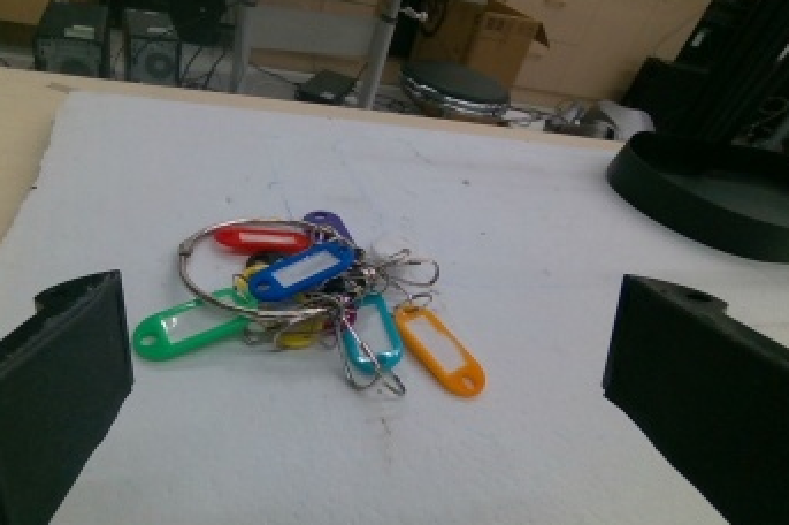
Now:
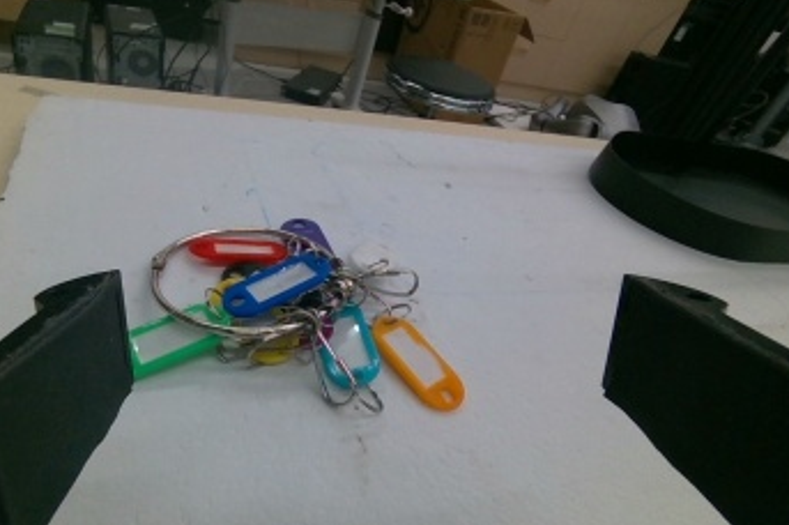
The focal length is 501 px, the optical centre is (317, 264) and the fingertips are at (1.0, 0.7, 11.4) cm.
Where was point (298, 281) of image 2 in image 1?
[322, 268]
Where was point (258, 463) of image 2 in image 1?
[285, 441]
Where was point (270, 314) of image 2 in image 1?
[295, 299]
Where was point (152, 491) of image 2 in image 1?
[182, 464]
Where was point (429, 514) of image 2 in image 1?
[452, 494]
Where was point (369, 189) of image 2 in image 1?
[388, 185]
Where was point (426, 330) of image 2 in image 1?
[447, 319]
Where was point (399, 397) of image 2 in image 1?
[421, 382]
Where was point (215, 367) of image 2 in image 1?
[241, 349]
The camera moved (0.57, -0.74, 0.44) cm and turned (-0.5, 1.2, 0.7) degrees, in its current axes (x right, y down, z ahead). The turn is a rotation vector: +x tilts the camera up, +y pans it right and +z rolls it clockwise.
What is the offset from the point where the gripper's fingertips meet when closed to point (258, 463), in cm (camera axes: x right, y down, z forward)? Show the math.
Match in image 1: (285, 441)
Lens distortion: small
Without the rotation = (285, 441) rotated by (0.5, -1.2, -0.7) degrees = (277, 437)
Parallax in y = 437 − 463 = -26 px
Pixels from centre = 437 − 264 = 173 px
Depth = (focal length × move down − pixels from centre × move ahead) ÷ parallax = (501 × (-0.74) − 173 × 0.44) ÷ (-26) = (-370.74 − 76.12) ÷ (-26) = -446.86 ÷ (-26) = 17.2 cm
Right of the camera = (x − centre x) × depth ÷ focal length = (258 − 317) × 17.2 ÷ 501 = -2.0 cm
Down from the camera = (y − centre y) × depth ÷ focal length = (463 − 264) × 17.2 ÷ 501 = 6.8 cm
From the fingertips = (right, down, depth) − fingertips = (-2.0, 6.8, 17.2) − (1.0, 0.7, 11.4) = (-3.0, 6.1, 5.8) cm
Between the fingers? no
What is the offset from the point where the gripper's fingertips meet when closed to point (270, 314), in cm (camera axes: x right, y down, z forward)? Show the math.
Match in image 1: (295, 299)
Lens distortion: small
Without the rotation = (295, 299) rotated by (0.5, -1.2, -0.7) degrees = (285, 295)
Parallax in y = 295 − 314 = -19 px
Pixels from centre = 295 − 264 = 31 px
Depth = (focal length × move down − pixels from centre × move ahead) ÷ parallax = (501 × (-0.74) − 31 × 0.44) ÷ (-19) = (-370.74 − 13.64) ÷ (-19) = -384.38 ÷ (-19) = 20.2 cm
Right of the camera = (x − centre x) × depth ÷ focal length = (270 − 317) × 20.2 ÷ 501 = -1.9 cm
Down from the camera = (y − centre y) × depth ÷ focal length = (314 − 264) × 20.2 ÷ 501 = 2.0 cm
From the fingertips = (right, down, depth) − fingertips = (-1.9, 2.0, 20.2) − (1.0, 0.7, 11.4) = (-2.9, 1.3, 8.8) cm
Between the fingers? no
